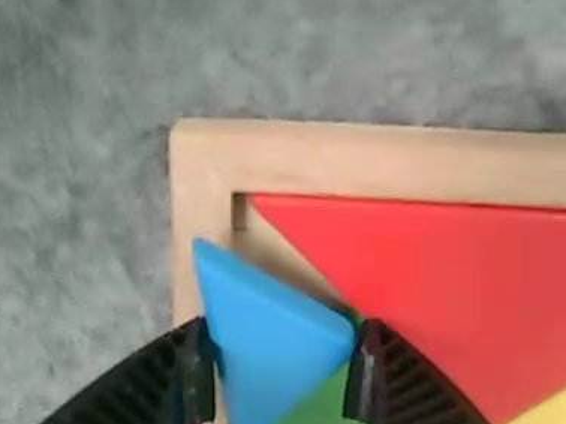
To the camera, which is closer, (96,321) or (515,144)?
(515,144)

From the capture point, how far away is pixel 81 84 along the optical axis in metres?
0.115

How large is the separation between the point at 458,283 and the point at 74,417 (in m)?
0.068

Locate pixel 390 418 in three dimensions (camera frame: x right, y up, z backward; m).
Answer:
(0.016, -0.031, -0.100)

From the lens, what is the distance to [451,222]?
0.114 meters

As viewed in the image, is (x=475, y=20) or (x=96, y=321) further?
(x=96, y=321)

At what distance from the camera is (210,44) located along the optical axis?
112 mm

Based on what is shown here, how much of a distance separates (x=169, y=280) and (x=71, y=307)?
2.2 centimetres

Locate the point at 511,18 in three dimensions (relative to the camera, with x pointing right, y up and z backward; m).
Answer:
(0.036, 0.030, -0.109)

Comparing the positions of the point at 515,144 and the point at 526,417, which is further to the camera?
the point at 526,417

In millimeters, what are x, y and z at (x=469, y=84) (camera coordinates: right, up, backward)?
(31, 21, -113)

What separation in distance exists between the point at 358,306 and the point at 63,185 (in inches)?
2.30

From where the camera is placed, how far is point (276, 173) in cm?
11.3

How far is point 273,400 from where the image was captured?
0.407 feet

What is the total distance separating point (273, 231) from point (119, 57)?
3.9 centimetres

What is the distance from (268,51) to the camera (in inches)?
4.40

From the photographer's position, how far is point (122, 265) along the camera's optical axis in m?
0.130

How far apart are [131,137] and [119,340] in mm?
45

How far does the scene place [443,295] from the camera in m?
0.121

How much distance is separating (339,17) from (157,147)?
3.8 centimetres

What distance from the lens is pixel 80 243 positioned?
12.8 centimetres
